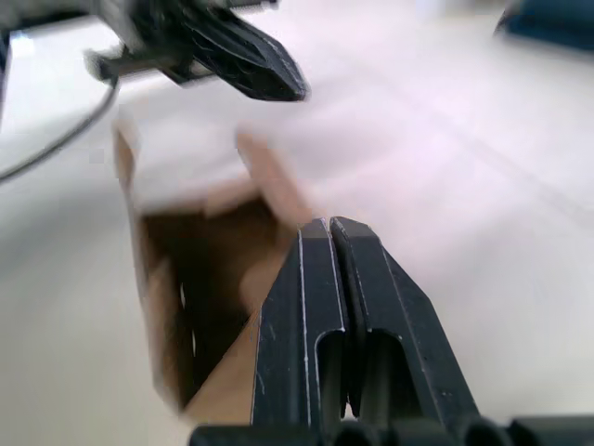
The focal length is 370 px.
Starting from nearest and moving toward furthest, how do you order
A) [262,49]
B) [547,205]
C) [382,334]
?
[382,334]
[262,49]
[547,205]

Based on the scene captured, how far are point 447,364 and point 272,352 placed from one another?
2.8 cm

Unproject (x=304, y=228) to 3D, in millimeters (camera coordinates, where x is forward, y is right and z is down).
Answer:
(85, 2, 2)

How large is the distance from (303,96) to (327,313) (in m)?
0.13

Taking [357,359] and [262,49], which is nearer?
[357,359]

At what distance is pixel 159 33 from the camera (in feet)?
0.60

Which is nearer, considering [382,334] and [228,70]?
[382,334]

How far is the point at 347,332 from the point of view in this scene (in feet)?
0.20

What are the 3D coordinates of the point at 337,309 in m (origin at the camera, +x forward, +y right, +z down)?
(0.063, 0.007, 0.015)

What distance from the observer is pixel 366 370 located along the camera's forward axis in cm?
6.2

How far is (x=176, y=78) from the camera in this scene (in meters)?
0.20

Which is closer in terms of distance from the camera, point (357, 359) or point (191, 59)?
point (357, 359)

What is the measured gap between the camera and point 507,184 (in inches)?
10.79

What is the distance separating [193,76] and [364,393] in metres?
0.19

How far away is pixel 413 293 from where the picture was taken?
67 mm

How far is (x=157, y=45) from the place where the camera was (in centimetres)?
18.4

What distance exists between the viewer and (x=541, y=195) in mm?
264

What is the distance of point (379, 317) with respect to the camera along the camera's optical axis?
0.06 meters

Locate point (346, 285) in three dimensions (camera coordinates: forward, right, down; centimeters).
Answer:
(7.0, 0.9, 1.2)

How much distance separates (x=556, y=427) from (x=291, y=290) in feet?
0.14

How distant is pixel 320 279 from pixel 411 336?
19mm

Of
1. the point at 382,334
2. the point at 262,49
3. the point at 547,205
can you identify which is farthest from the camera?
the point at 547,205
